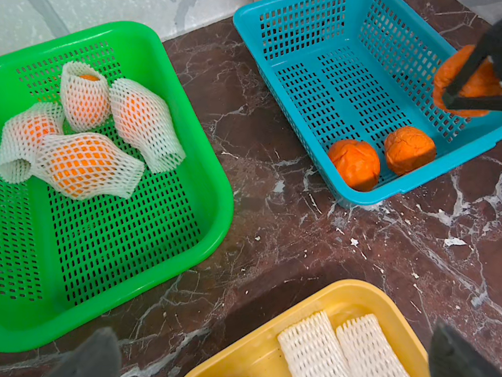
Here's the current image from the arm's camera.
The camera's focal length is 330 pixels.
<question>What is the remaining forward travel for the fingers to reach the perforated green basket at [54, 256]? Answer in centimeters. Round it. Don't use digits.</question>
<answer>Twenty-five centimetres.</answer>
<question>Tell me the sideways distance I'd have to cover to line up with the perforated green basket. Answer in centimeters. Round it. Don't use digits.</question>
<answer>Twenty-seven centimetres left.</answer>
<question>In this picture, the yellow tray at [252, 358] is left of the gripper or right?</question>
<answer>Left.</answer>
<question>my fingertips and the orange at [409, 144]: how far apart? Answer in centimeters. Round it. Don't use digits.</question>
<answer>Thirty-nine centimetres.</answer>
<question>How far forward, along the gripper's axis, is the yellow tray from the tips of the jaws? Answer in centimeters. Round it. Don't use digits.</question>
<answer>Sixteen centimetres.</answer>
